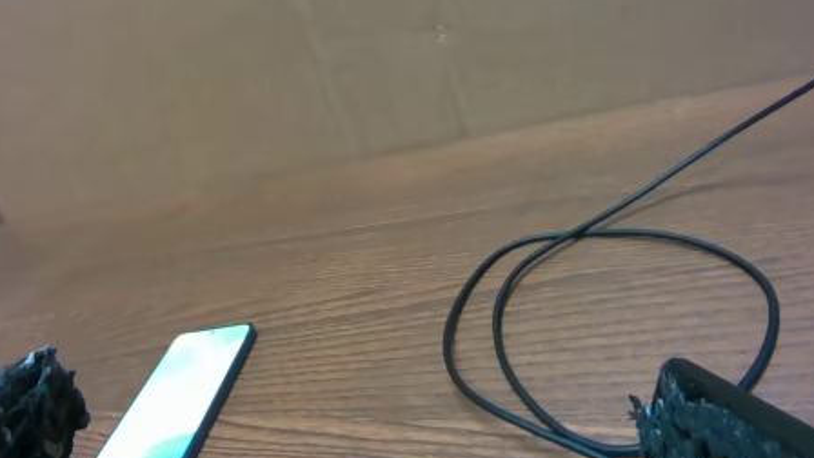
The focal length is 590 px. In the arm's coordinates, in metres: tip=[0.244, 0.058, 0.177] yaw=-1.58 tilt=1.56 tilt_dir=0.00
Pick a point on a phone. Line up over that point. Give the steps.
Phone: pixel (146, 457)
Spot straight below the gripper: below the image
Offset right in the image ≈ -0.223 m
Offset up in the image ≈ 0.192 m
Image right, in the arm's axes = (cos(yaw), sin(yaw)) = (cos(-1.58), sin(-1.58)) = (-0.009, -1.000)
Image up, in the arm's axes = (-sin(yaw), cos(yaw)) = (1.000, -0.009)
Move = offset right · image right + offset up · image up = -0.223 · (-0.009, -1.000) + 0.192 · (1.000, -0.009) = (0.194, 0.221) m
Goal = tip + move = (0.244, 0.058) + (0.194, 0.221) = (0.438, 0.279) m
Length of the move = √(0.194² + 0.221²) = 0.294 m
Already lined up (within 0.02 m)? 0.294 ≥ 0.02, so no
